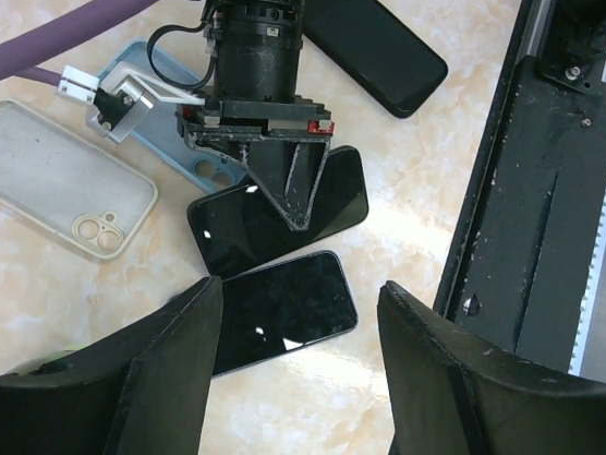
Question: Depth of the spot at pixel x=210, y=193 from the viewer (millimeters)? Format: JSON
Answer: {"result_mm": 359}

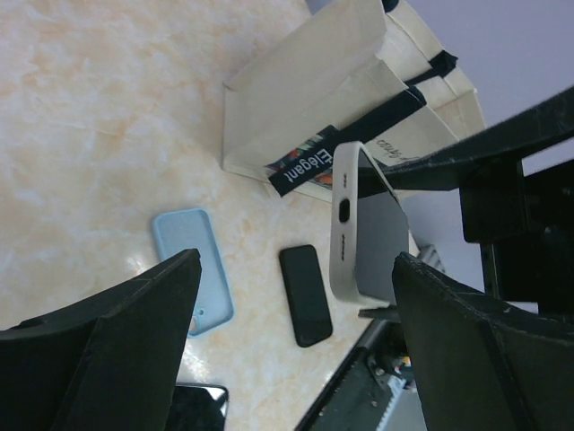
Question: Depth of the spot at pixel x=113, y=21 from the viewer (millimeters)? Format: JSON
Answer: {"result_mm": 439}

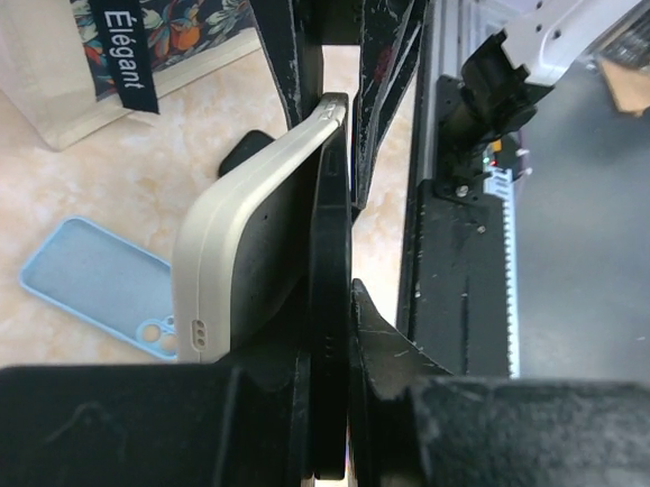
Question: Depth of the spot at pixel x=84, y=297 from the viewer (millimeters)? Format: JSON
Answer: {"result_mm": 376}

